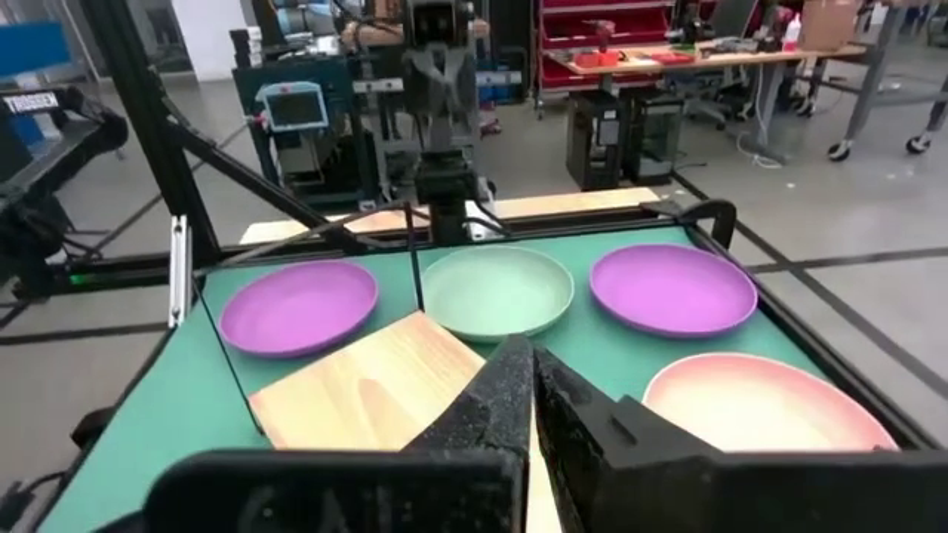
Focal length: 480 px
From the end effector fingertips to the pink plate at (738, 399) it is 0.423 metres.
